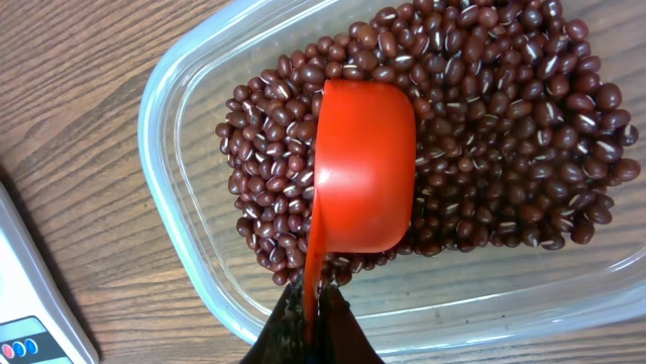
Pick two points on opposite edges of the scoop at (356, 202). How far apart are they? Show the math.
Physical size ≈ 3.1 cm
Endpoints: (314, 199), (411, 208)
Size in pixels = √((411 - 314)² + (208 - 199)²) = 97 px
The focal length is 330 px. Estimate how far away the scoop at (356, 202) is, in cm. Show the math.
Depth = focal length · physical size / size in pixels = 330 · 3.1 / 97 = 10.5 cm
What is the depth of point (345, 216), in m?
0.099
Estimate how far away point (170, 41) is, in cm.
17.7
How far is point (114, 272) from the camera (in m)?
0.229
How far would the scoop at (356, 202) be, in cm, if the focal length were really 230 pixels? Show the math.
Depth = focal length · physical size / size in pixels = 230 · 3.1 / 97 = 7.4 cm
